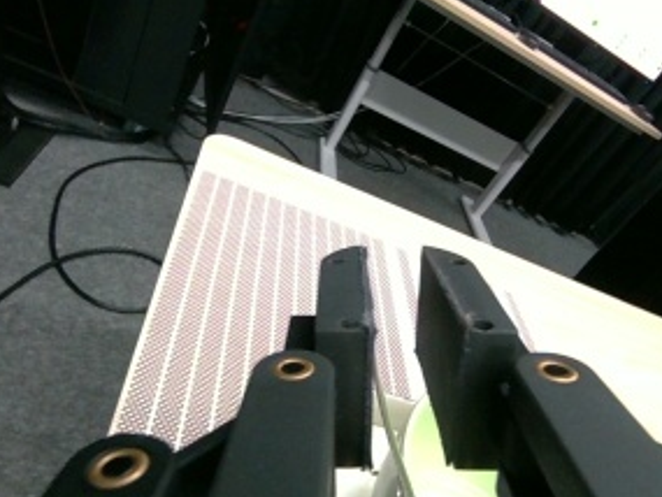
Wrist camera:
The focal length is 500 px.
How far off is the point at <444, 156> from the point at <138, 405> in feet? My estimate is 7.7 feet.
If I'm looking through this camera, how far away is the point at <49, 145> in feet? Roughly 4.3 feet from the viewpoint.
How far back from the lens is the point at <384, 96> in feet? It's 6.2 feet away.
